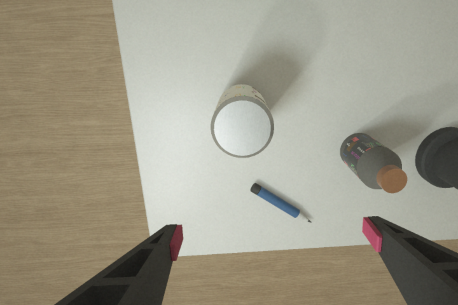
Should you shift left or right to be lined up with the can at pixel (242, 122)?
A: right
B: left
=> B
whats the distance to the marker at pixel (278, 202) from the gripper fingers
A: 57.7cm
B: 93.3cm
C: 35.6cm
=> C
How far in front of the tool tip does the bottle at pixel (373, 162) sit along the tool axis, ignoring sideways offset?
A: 24.5cm
B: 36.2cm
=> A
Does the surface at (344, 145) lie on the left-hand or right-hand side of the gripper?
A: left
B: right
=> B
Compute the distance between the fingertips and the surface at (268, 195).
A: 22.3cm
B: 9.0cm
C: 14.2cm
D: 35.1cm
=> D
